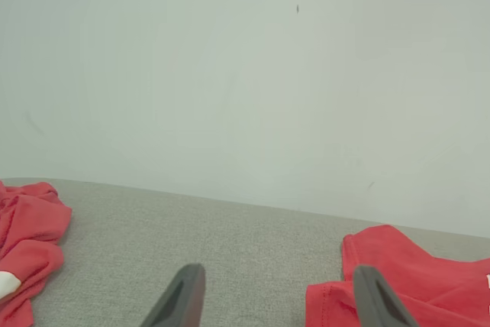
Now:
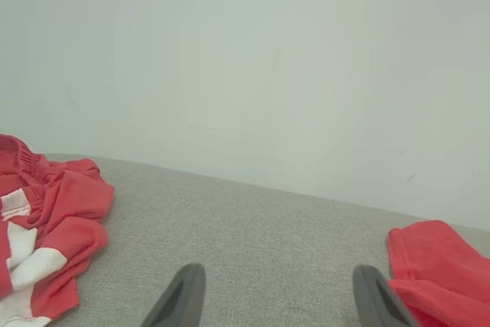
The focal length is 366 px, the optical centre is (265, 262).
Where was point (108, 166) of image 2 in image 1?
[67, 187]
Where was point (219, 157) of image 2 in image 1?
[182, 174]
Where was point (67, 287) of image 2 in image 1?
[22, 308]
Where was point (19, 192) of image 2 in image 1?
out of view
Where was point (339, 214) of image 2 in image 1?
[295, 224]
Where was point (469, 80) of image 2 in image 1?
[415, 91]
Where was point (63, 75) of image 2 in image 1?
[23, 100]
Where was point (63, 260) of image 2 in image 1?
[17, 282]
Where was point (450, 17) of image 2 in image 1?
[393, 33]
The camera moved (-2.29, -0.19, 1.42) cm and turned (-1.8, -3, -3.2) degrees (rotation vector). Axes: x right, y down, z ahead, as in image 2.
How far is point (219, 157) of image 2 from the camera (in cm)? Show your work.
In image 1: (182, 174)
Lens distortion: small
Without the rotation = (182, 174) rotated by (1.8, 3, 3.2) degrees = (207, 159)
Disparity in x = 207 - 219 = -12 px
Pixels from centre = 207 - 265 = -58 px
Depth = (focal length · move right - pixels from centre · move ahead) / disparity = (366 · (-2.29) - (-58) · 1.42) / (-12) = (-838.14 - (-82.36)) / (-12) = -755.78 / (-12) = 63.0 cm
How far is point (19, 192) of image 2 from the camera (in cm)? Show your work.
In image 1: out of view, so can't triangulate
Estimated depth ≈ 27.7 cm
